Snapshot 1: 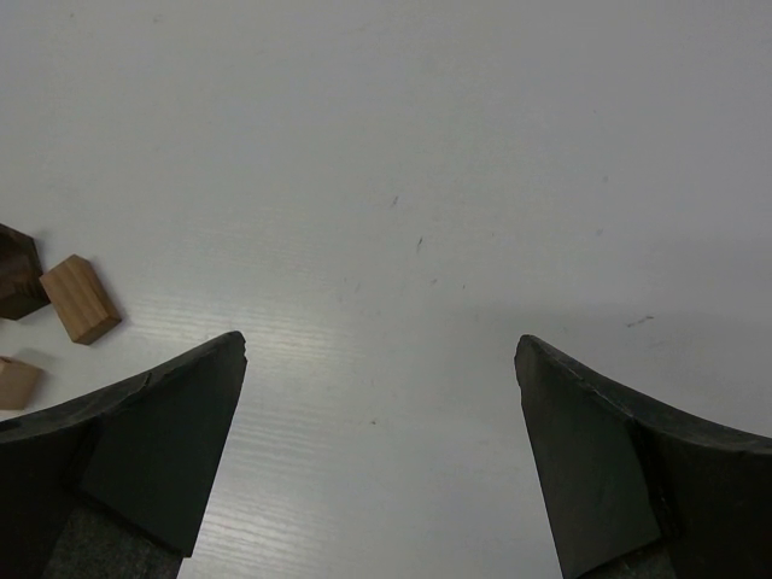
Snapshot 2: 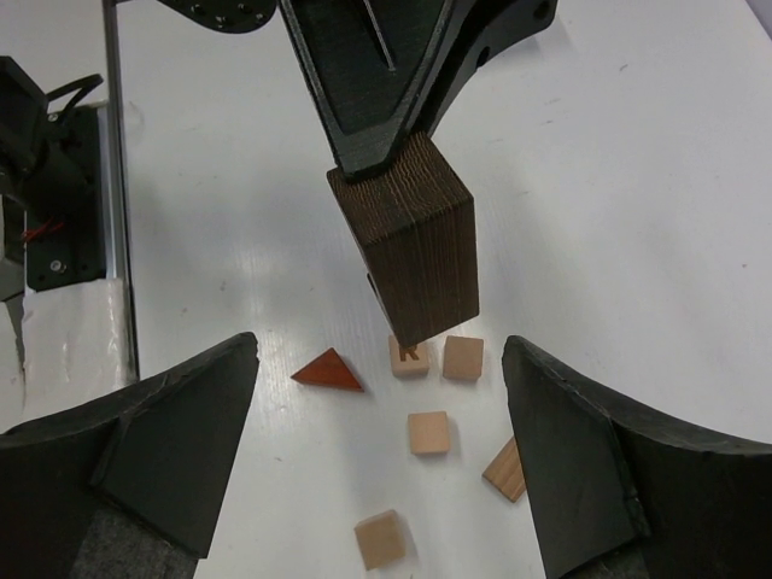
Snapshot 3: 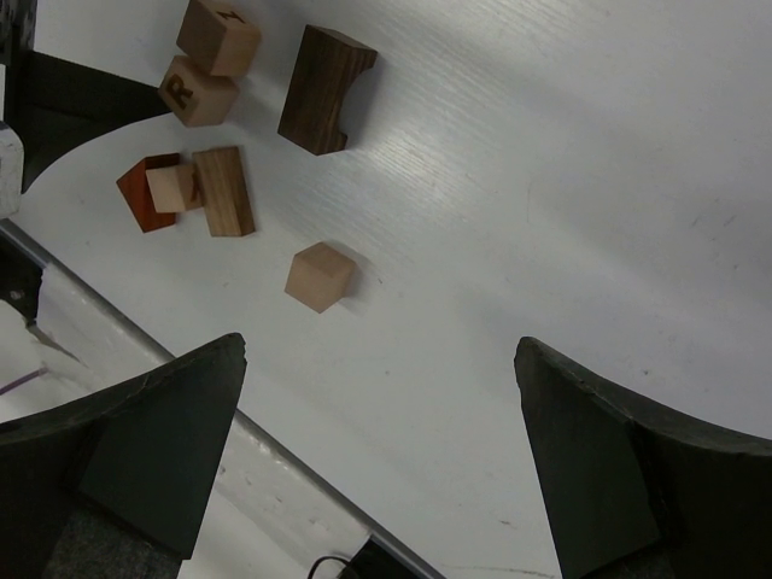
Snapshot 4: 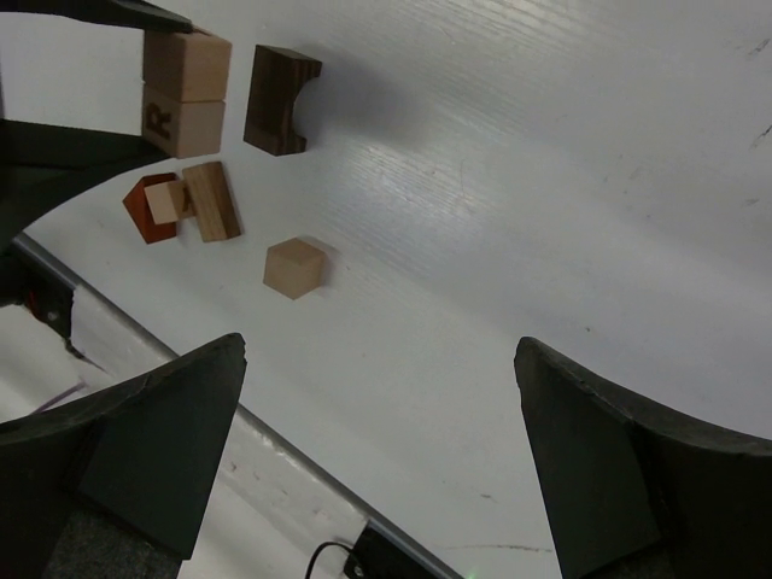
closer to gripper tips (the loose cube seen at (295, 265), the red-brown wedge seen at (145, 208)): The loose cube.
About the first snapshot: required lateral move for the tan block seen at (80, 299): Left.
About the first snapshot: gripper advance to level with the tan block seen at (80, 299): 117 mm.
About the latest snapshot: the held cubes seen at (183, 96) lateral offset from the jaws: 100 mm left.
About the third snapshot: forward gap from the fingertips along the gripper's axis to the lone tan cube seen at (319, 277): 110 mm.
